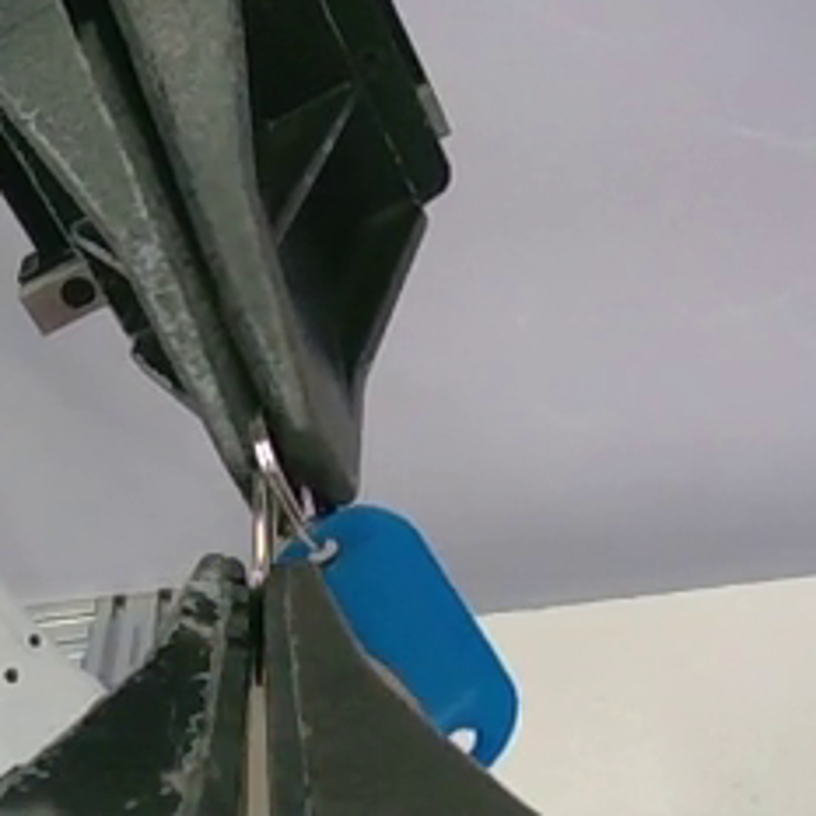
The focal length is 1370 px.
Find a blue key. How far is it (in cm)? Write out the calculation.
Location: (404, 611)
Edges: (326, 518), (517, 727)
Size in the image = √((517 - 326)² + (727 - 518)²) = 283 px
Physical size ≈ 3.5 cm
Depth = focal length · physical size / size in the image = 1370 · 3.5 / 283 = 16.9 cm
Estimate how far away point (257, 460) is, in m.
0.16
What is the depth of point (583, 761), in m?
0.69
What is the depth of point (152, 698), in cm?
10.1
